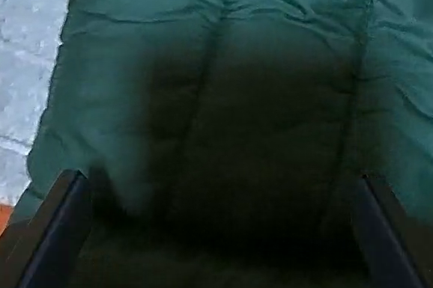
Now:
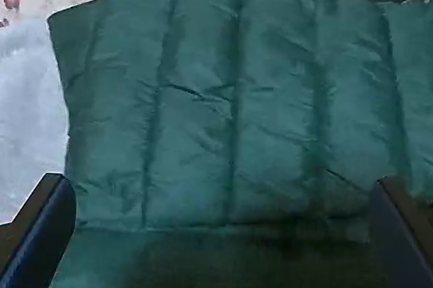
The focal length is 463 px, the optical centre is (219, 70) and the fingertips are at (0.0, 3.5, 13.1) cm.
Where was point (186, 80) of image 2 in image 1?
out of view
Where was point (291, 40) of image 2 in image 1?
out of view
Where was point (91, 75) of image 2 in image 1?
out of view
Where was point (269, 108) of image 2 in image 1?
[415, 63]
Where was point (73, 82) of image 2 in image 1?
out of view
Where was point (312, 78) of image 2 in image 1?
out of view
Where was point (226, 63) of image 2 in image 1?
out of view
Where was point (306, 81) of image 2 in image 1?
out of view
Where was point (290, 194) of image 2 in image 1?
[422, 220]
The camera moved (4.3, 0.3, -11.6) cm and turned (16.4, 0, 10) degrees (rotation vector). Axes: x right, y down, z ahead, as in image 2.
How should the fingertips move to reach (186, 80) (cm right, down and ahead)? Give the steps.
Same point in image 1: out of view, so can't triangulate
Depth by eye ~ 27.4 cm
Right of the camera = (x - centre x) * depth / focal length = (186 - 219) * 27.4 / 463 = -2.0 cm
Down from the camera = (y - centre y) * depth / focal length = (80 - 70) * 27.4 / 463 = 0.6 cm
From the fingertips = (right, down, depth) - fingertips = (-2.0, 0.6, 27.4) - (0.0, 3.5, 13.1) = (-2.0, -2.9, 14.3) cm
Between the fingers? no
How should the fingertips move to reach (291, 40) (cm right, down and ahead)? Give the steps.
Same point in image 1: out of view, so can't triangulate
Depth by eye ~ 28.9 cm
Right of the camera = (x - centre x) * depth / focal length = (291 - 219) * 28.9 / 463 = 4.5 cm
Down from the camera = (y - centre y) * depth / focal length = (40 - 70) * 28.9 / 463 = -1.9 cm
From the fingertips = (right, down, depth) - fingertips = (4.5, -1.9, 28.9) - (0.0, 3.5, 13.1) = (4.5, -5.4, 15.8) cm
Between the fingers? no
